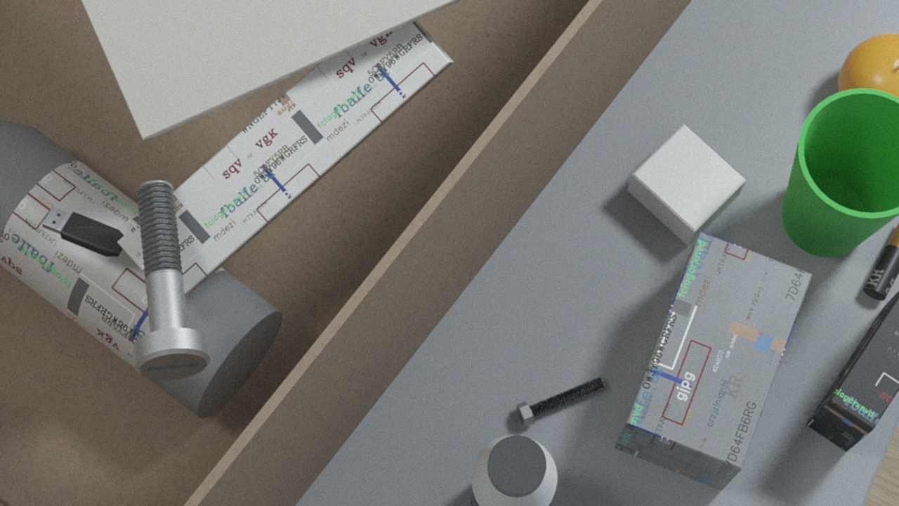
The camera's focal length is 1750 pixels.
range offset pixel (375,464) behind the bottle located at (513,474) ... 136 mm.
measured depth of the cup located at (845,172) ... 1062 mm.
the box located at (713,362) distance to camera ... 968 mm.
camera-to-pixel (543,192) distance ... 1076 mm.
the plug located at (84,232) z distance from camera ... 956 mm.
